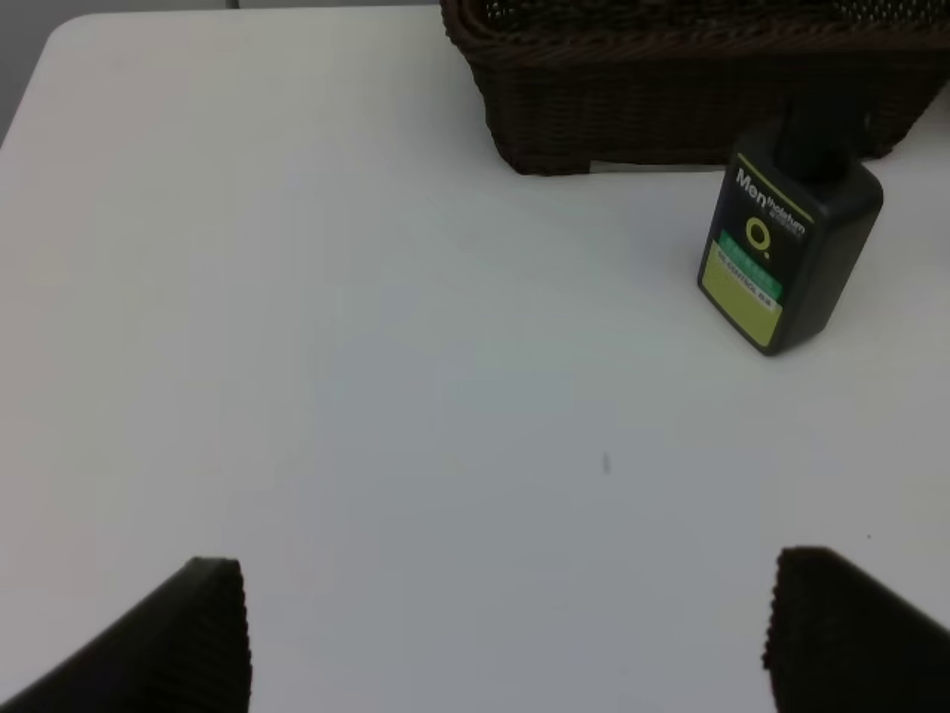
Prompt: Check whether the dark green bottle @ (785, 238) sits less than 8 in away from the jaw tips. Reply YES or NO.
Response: NO

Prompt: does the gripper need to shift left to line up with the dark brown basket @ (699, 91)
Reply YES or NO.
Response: NO

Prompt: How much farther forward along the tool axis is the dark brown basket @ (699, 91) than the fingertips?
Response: 38 cm

